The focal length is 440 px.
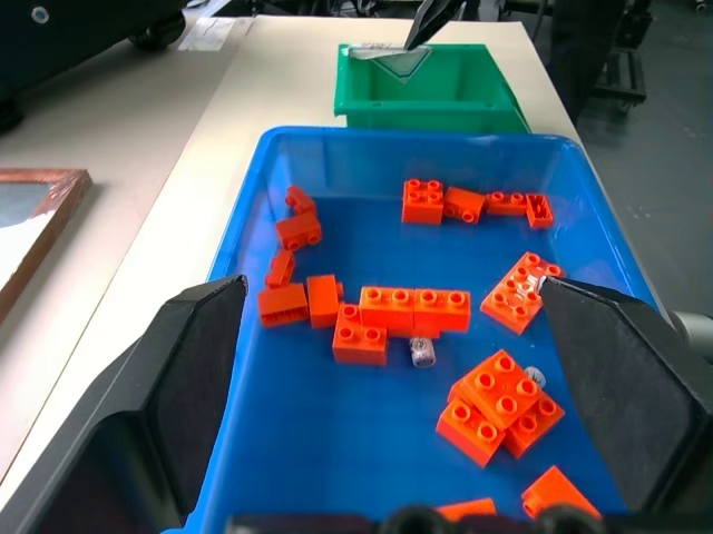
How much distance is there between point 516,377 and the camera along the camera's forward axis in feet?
0.698

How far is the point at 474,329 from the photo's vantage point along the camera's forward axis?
0.261 m

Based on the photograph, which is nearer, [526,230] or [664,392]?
[664,392]

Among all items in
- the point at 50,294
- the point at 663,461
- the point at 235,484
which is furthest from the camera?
the point at 50,294

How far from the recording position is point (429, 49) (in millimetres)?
385

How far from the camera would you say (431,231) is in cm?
31.4

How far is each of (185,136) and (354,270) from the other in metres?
0.236

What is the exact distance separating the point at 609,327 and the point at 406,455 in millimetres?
164

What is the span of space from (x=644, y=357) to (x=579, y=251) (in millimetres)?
227

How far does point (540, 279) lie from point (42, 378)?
30.0cm

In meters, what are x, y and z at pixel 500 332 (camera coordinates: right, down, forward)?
(0.086, 0.037, 0.260)

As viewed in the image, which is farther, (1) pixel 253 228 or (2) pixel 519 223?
(2) pixel 519 223

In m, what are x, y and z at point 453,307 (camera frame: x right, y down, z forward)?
(0.051, 0.020, 0.230)

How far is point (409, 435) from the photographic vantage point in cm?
22.0

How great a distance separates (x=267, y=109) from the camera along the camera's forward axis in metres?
0.443

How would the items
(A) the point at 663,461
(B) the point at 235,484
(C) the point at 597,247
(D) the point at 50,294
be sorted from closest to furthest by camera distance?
(A) the point at 663,461
(B) the point at 235,484
(C) the point at 597,247
(D) the point at 50,294

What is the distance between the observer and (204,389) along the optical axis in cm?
7.5

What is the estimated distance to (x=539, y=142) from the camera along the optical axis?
307 millimetres

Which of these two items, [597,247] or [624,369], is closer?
[624,369]

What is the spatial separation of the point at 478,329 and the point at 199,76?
1.400 ft

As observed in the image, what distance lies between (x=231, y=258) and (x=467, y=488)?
0.160m

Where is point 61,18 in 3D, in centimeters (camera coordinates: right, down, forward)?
(-26.9, -23.1, 39.4)

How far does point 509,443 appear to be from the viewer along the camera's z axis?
8.25 inches
